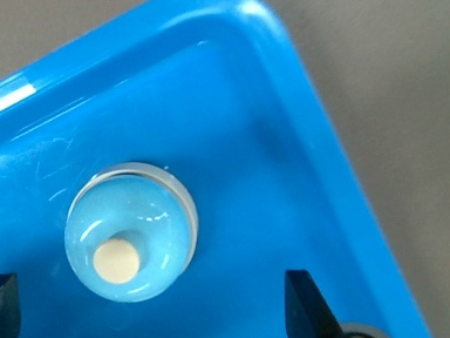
Side to side, the width of the bell @ (129, 234) is about 6.4 cm.
Relative to the camera, the bell @ (129, 234) sits at a depth of 19.5 cm.
